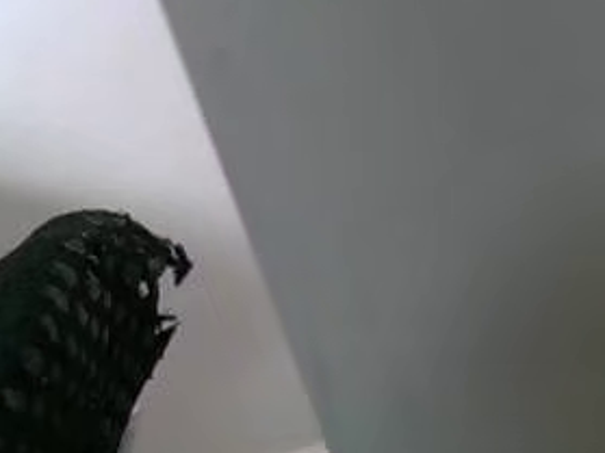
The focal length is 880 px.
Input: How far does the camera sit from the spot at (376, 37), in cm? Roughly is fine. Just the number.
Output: 4
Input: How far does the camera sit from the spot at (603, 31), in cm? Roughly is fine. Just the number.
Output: 4
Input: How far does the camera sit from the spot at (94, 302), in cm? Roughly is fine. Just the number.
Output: 8
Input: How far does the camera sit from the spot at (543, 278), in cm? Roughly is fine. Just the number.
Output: 5
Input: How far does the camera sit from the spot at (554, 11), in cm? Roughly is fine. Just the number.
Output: 4
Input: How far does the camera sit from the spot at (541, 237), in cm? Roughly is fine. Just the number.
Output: 4
